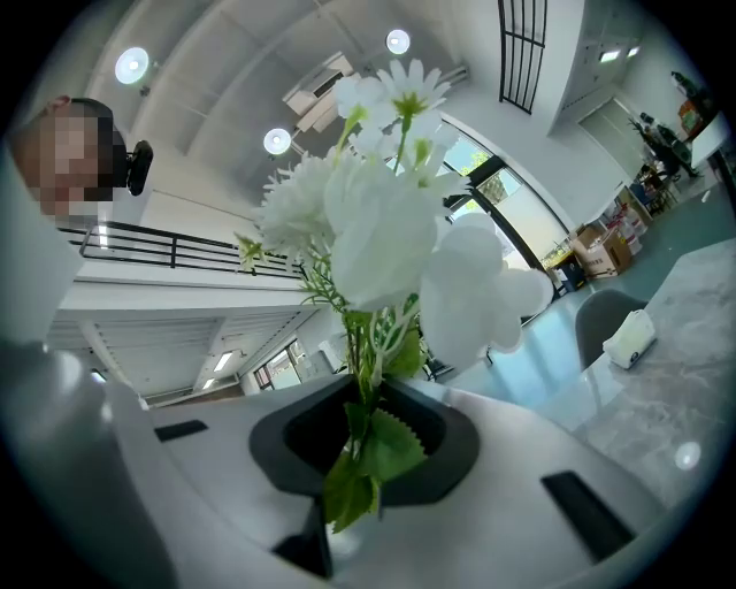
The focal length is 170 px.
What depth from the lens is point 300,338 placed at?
3.988 metres

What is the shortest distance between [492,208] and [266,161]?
5045mm

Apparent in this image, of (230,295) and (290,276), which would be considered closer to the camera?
(230,295)

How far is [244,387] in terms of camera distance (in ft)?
17.318

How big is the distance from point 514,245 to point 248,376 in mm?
8338

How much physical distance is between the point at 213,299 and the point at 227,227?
2030mm

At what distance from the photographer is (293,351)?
4444mm

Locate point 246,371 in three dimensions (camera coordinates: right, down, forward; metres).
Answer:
(-4.396, 2.970, 5.148)

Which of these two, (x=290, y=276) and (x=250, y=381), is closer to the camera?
(x=290, y=276)

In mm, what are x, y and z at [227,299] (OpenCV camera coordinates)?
(-1835, 141, 1880)

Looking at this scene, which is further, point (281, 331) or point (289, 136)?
point (281, 331)

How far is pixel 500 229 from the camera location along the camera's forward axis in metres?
2.547

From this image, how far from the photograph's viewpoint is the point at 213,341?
2279mm

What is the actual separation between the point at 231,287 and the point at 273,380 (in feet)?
14.479

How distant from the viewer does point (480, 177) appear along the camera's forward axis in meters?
2.637

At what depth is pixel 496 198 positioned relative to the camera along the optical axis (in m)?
2.566

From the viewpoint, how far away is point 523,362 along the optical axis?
1480mm
